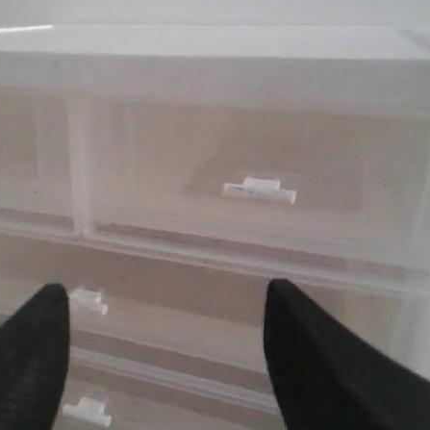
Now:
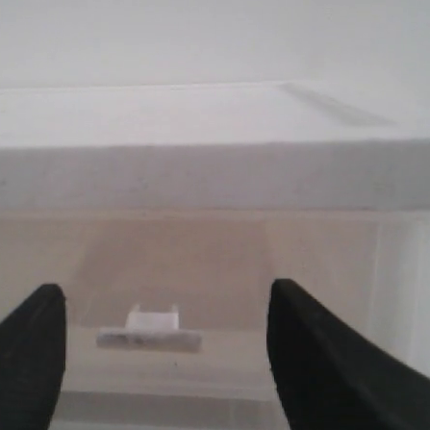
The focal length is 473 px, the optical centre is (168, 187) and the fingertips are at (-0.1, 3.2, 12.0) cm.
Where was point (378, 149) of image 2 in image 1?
out of view
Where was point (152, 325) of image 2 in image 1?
[261, 185]
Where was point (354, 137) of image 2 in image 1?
[426, 57]
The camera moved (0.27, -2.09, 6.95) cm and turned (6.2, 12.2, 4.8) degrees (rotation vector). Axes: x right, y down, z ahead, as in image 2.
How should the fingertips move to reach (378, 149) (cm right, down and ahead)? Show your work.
Match in image 1: out of view, so can't triangulate
Depth: about 12.0 cm
Right of the camera = (x - centre x) * depth / focal length = (378 - 168) * 12.0 / 473 = 5.3 cm
Down from the camera = (y - centre y) * depth / focal length = (149 - 187) * 12.0 / 473 = -1.0 cm
Offset = (right, down, depth) - fingertips = (5.3, -1.0, 12.0) - (-0.1, 3.2, 12.0) = (5.4, -4.2, 0.0) cm
If I closed now, would that point be between the fingertips? no
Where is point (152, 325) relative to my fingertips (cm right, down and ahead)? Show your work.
Match in image 1: (261, 185)
Lens distortion: small
Corrected for the turn = (261, 185) rotated by (-6.2, -12.2, -4.8) degrees = (161, 233)
Disparity in y = 233 - 325 = -92 px
Pixels from centre = 233 - 187 = 46 px
Depth = (focal length * move down - pixels from centre * move ahead) / disparity = (473 * (-2.09) - 46 * 6.95) / (-92) = (-988.57 - 319.7) / (-92) = -1308.27 / (-92) = 14.2 cm
Right of the camera = (x - centre x) * depth / focal length = (152 - 168) * 14.2 / 473 = -0.5 cm
Down from the camera = (y - centre y) * depth / focal length = (325 - 187) * 14.2 / 473 = 4.1 cm
Offset = (right, down, depth) - fingertips = (-0.5, 4.1, 14.2) - (-0.1, 3.2, 12.0) = (-0.4, 0.9, 2.2) cm
If I closed now, would that point be between the fingertips? no
